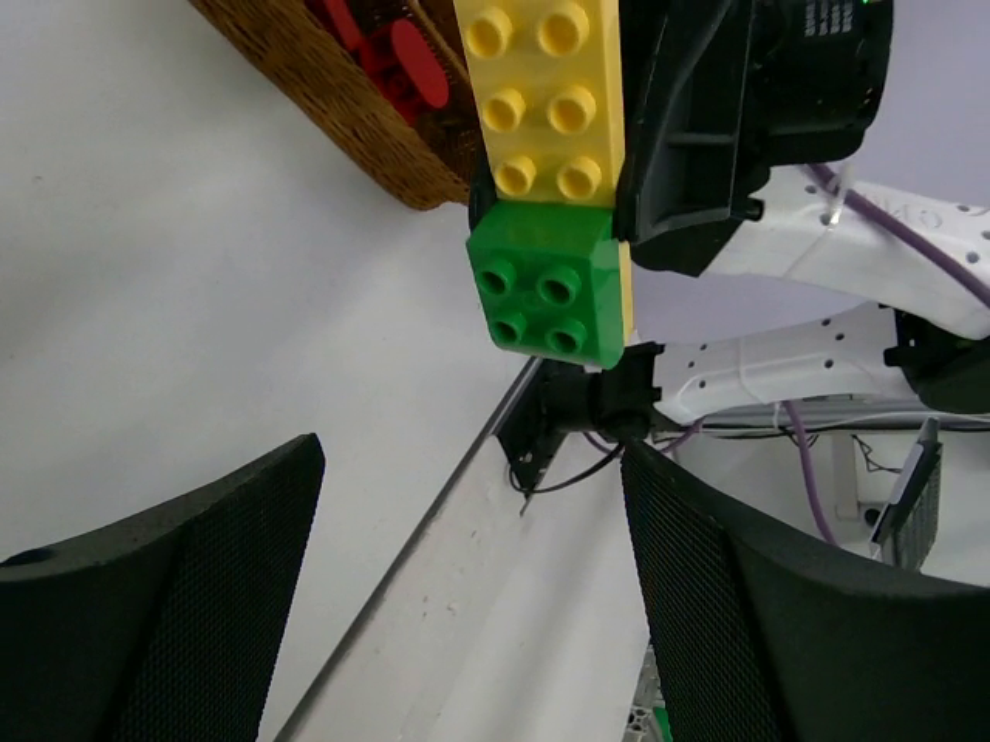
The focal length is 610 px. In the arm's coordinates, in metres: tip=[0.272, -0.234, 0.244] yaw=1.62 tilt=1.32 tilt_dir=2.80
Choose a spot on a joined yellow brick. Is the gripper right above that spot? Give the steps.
Joined yellow brick: at (545, 61)
Where the gripper would land: (66, 472)
Offset right in the image ≈ -0.033 m, after correcting for the viewing angle (in raw pixels, the point is right of the landing spot)
Offset up in the image ≈ 0.069 m
Image right, in the arm's axes = (cos(yaw), sin(yaw)) = (cos(1.62), sin(1.62)) = (-0.049, 0.999)
Image up, in the arm's axes = (-sin(yaw), cos(yaw)) = (-0.999, -0.049)
Move = offset right × image right + offset up × image up = -0.033 × (-0.049, 0.999) + 0.069 × (-0.999, -0.049) = (-0.067, -0.036) m
New position = tip + move = (0.272, -0.234) + (-0.067, -0.036) = (0.205, -0.270) m
Distance to move = √((-0.067)² + (-0.036)²) = 0.076 m
Lined up (within 0.02 m)? 0.076 ≥ 0.02, so no
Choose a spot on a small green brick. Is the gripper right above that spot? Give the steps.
Small green brick: at (545, 258)
Where the gripper would land: (66, 472)
Offset right in the image ≈ -0.014 m, after correcting for the viewing angle (in raw pixels, the point is right of the landing spot)
Offset up in the image ≈ 0.037 m
Image right, in the arm's axes = (cos(yaw), sin(yaw)) = (cos(1.62), sin(1.62)) = (-0.049, 0.999)
Image up, in the arm's axes = (-sin(yaw), cos(yaw)) = (-0.999, -0.049)
Move = offset right × image right + offset up × image up = -0.014 × (-0.049, 0.999) + 0.037 × (-0.999, -0.049) = (-0.036, -0.016) m
New position = tip + move = (0.272, -0.234) + (-0.036, -0.016) = (0.236, -0.250) m
Distance to move = √((-0.036)² + (-0.016)²) = 0.039 m
Lined up (within 0.02 m)? 0.039 ≥ 0.02, so no
